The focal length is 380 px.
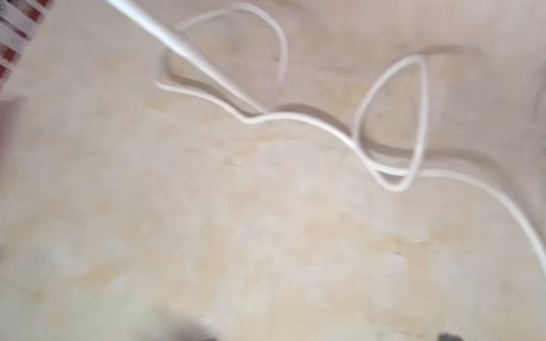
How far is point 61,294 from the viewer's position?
453mm

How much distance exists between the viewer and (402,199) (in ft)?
1.089

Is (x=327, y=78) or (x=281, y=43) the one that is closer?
(x=327, y=78)

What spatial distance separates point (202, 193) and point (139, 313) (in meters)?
0.125

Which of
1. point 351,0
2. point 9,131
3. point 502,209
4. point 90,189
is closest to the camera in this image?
point 502,209

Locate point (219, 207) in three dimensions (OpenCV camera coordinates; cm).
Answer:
(-5.2, 3.5, 40.9)

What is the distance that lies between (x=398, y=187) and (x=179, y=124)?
27.1cm

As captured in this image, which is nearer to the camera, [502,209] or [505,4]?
[502,209]

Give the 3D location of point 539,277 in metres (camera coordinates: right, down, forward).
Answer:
(0.205, 0.077, 0.269)

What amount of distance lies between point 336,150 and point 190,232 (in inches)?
6.74

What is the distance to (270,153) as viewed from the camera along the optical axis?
0.406 meters

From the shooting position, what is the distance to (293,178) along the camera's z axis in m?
0.384

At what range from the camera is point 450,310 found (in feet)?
0.942

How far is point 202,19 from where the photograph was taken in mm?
523

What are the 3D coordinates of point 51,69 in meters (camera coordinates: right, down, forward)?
(-0.327, -0.144, 0.616)

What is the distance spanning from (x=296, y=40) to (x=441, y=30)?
0.165m

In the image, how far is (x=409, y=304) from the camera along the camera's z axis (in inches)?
11.86

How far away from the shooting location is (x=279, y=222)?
0.374 metres

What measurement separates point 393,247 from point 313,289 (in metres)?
0.080

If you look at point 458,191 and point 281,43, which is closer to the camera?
point 458,191

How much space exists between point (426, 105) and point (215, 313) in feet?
0.899

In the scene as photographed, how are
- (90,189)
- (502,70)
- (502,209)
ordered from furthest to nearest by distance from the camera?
(90,189)
(502,70)
(502,209)

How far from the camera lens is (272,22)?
47.1 cm
